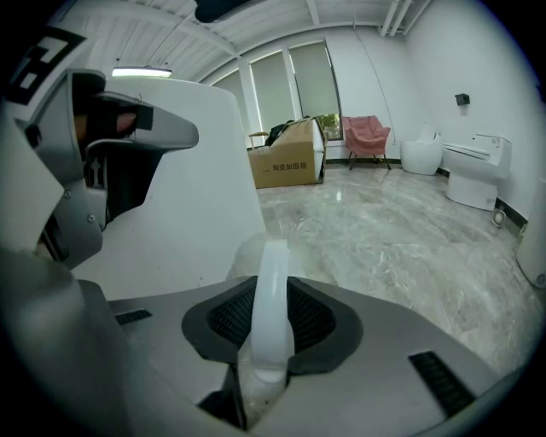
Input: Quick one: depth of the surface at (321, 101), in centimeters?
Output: 191.2 cm
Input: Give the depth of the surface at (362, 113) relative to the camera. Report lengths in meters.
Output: 1.664 m
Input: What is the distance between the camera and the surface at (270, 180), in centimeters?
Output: 144.5 cm
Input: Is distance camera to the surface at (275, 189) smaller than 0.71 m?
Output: No
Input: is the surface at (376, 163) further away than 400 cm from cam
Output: No
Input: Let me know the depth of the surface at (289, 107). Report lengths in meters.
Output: 2.140 m
